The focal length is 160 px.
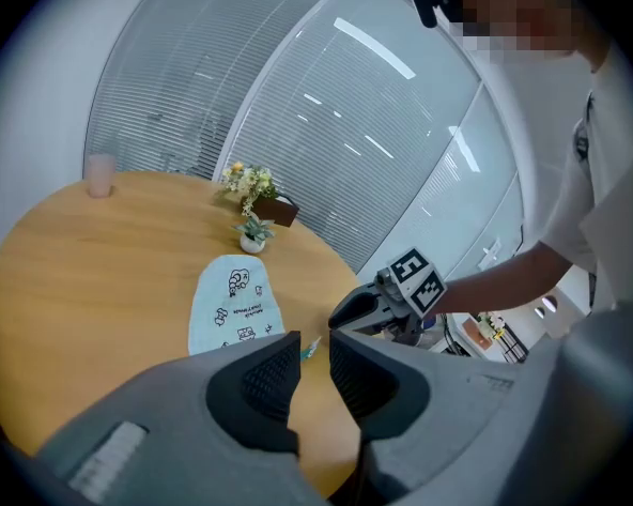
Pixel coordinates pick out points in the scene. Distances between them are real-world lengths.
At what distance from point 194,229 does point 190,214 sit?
7.9 cm

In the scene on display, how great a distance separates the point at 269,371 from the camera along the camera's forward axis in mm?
74

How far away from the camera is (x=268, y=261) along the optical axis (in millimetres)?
416

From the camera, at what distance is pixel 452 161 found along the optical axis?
876 mm

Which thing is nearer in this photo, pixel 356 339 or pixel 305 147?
pixel 356 339

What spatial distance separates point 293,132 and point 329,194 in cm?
38.9

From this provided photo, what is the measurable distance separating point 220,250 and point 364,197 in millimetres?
861

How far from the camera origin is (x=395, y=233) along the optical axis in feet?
3.689

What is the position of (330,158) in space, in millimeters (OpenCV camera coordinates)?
(77, -511, 801)

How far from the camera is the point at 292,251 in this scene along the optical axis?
1.731 feet

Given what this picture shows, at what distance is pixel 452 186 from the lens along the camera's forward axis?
98.8 centimetres

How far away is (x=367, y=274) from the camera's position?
50.72 inches

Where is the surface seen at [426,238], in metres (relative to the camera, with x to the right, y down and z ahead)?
(0.922, -0.127, 1.202)

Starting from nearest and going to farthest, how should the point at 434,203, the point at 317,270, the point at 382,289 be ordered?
1. the point at 382,289
2. the point at 317,270
3. the point at 434,203

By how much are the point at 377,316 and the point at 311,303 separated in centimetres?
17.2

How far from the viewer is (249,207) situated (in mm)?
467

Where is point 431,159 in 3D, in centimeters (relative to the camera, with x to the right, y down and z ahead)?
(77.2, -63.0, 86.2)

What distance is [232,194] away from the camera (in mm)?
669

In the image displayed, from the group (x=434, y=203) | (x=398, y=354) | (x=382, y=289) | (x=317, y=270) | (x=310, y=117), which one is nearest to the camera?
(x=398, y=354)

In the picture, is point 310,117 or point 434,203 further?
point 434,203

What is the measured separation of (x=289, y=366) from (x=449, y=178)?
1476 millimetres

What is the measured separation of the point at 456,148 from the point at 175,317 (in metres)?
1.617

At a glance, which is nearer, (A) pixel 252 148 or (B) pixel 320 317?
(B) pixel 320 317
